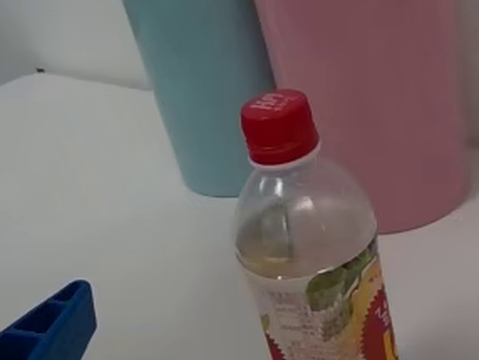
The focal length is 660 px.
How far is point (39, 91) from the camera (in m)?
1.043
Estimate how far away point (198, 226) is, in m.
0.599
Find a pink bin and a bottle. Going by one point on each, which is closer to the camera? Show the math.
Pink bin: at (365, 67), depth ~ 47.8 cm
Bottle: at (324, 303), depth ~ 29.3 cm
Compare the depths: 29.3 < 47.8
Closer to the camera: bottle
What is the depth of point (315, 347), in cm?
30.4
